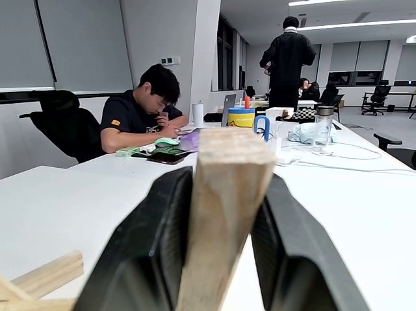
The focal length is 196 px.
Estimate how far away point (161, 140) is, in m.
0.933
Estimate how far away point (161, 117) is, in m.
1.136
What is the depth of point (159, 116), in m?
1.141
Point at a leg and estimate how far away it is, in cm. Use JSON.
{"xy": [224, 195], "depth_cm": 6.6}
